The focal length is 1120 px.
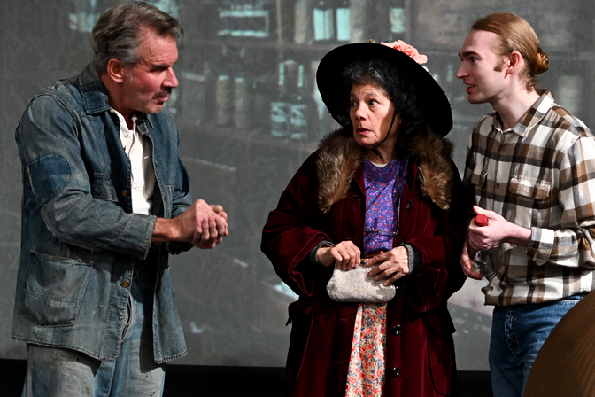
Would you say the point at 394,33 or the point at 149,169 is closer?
the point at 149,169

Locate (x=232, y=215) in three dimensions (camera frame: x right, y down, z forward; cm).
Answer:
(-25, 7, 439)

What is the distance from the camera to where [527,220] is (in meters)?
2.99

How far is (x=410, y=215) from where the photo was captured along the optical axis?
3.11 meters

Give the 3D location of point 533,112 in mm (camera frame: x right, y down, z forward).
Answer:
(637, -230, 3029)

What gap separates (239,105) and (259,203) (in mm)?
387

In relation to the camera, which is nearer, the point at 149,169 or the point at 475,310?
the point at 149,169

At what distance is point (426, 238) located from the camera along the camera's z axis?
3.07 metres

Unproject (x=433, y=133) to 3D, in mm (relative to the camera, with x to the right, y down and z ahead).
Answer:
(385, -183, 3180)

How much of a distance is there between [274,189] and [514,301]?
1632mm

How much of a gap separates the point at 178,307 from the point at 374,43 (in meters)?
1.65

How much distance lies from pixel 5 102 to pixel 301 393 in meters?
1.95

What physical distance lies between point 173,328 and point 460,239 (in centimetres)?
83

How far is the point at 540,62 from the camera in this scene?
10.1ft

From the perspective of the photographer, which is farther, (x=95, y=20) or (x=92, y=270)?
(x=95, y=20)

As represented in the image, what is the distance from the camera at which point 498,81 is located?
119 inches

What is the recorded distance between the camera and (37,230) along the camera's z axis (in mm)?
2939

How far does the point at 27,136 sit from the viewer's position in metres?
2.93

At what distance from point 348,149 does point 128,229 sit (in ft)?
2.24

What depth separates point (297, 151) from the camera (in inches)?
174

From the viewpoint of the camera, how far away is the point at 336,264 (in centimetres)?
304
